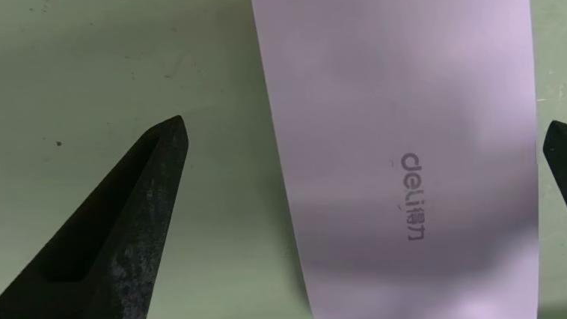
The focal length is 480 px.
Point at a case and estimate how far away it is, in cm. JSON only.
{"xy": [396, 132], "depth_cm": 11.1}
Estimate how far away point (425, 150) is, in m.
0.11
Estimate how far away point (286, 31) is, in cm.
10.8
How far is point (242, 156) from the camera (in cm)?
14.7
